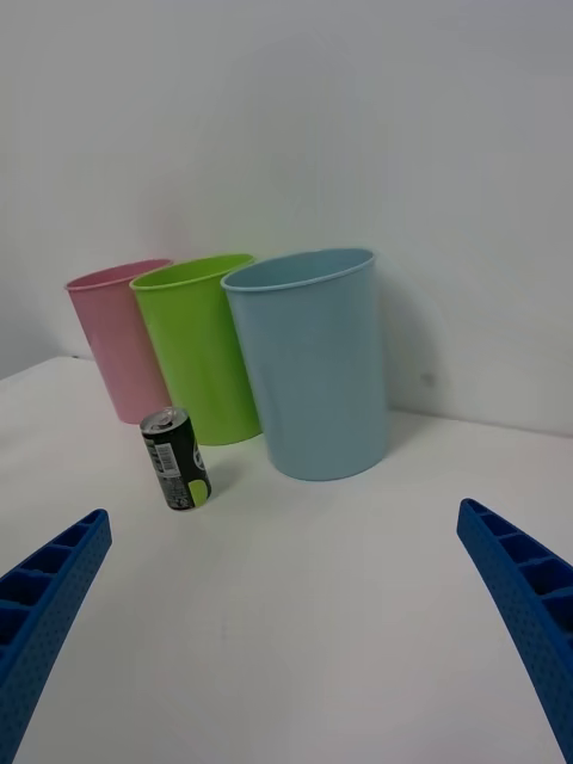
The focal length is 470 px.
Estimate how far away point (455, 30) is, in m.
0.42
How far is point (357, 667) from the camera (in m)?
0.32
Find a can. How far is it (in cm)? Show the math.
Pixel: (177, 460)
Endpoints: (160, 410), (195, 507)
Size in pixels = √((195 − 160)² + (507 − 410)²) = 103 px
True size ≈ 11.2 cm
Depth = focal length × true size / size in pixels = 470 × 11.2 / 103 = 51.1 cm
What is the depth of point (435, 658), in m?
0.32
